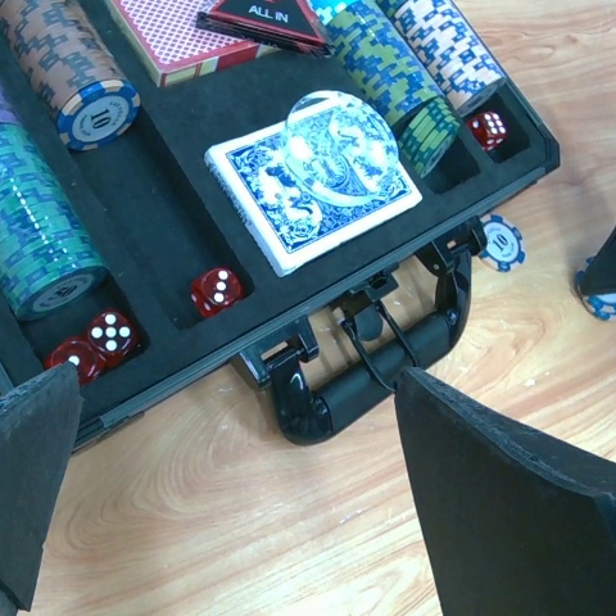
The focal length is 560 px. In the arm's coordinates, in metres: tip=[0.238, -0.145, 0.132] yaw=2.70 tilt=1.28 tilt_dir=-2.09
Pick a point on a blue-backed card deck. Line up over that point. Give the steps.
Blue-backed card deck: pixel (298, 225)
Spot straight below the gripper: (169, 445)
Error right in the picture ≈ 0.043 m
Error up in the picture ≈ 0.089 m
Picture right, in the arm's axes = (cos(yaw), sin(yaw)) = (cos(2.70), sin(2.70)) = (-0.904, 0.427)
Picture up, in the arm's axes = (-sin(yaw), cos(yaw)) = (-0.427, -0.904)
Move = error right * picture right + error up * picture up = 0.043 * (-0.904, 0.427) + 0.089 * (-0.427, -0.904) = (-0.077, -0.062) m
New position = tip + move = (0.238, -0.145) + (-0.077, -0.062) = (0.161, -0.207) m
Length of the move = sqrt((-0.077)^2 + (-0.062)^2) = 0.099 m
Lined up before moving (within 0.02 m)? 0.099 >= 0.02, so no
